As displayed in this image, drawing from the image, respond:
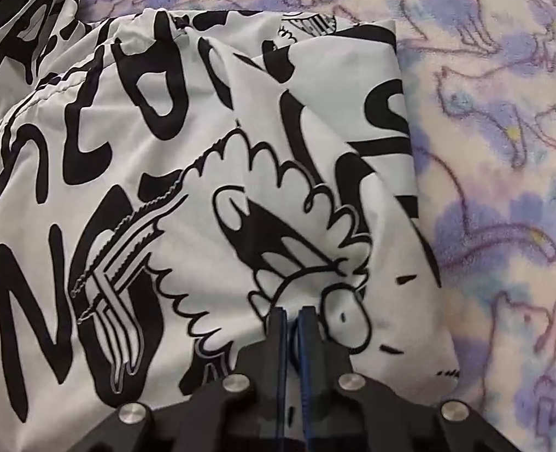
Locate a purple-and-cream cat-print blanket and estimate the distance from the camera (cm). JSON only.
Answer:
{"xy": [536, 126], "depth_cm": 14.9}

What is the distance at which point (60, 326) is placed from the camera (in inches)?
5.52

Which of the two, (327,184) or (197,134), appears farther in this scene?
(197,134)

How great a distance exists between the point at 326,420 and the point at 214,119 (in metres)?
0.14

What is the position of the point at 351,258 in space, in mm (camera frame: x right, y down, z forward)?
(27, 12, 121)

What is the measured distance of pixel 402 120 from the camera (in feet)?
0.47

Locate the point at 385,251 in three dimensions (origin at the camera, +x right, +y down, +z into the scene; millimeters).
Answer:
(37, 9, 112)

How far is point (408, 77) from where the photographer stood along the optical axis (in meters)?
0.17

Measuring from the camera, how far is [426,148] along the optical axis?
0.16 m

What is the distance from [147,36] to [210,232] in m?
0.14

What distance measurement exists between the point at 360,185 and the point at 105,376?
5.51 inches

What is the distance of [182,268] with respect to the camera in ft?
0.45

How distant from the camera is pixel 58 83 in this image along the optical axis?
0.18m

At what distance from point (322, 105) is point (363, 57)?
0.122 ft

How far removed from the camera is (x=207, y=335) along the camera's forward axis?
12.9cm

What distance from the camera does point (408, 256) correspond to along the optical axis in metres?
0.11

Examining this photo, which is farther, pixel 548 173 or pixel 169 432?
pixel 548 173

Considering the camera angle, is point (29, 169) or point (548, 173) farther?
point (29, 169)
